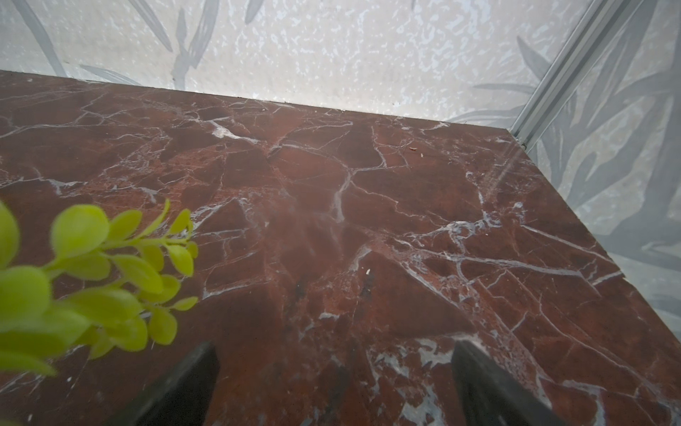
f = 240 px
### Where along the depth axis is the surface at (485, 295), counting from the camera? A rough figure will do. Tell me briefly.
Roughly 20cm from the viewpoint.

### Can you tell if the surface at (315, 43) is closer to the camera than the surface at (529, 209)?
no

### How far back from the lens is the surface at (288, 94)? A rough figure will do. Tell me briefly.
About 43cm from the camera.

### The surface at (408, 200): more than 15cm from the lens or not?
yes

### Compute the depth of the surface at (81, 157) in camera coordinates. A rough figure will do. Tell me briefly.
Maybe 27cm.

